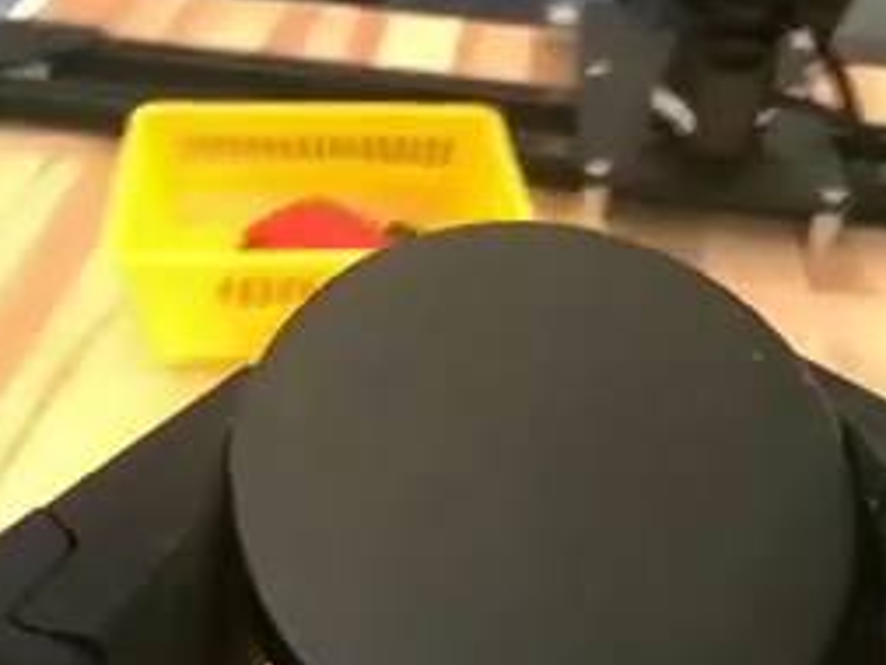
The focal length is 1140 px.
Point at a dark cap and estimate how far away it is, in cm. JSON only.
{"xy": [541, 502], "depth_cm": 8.0}
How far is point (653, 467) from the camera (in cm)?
8.2
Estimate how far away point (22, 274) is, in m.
0.47
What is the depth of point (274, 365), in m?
0.09
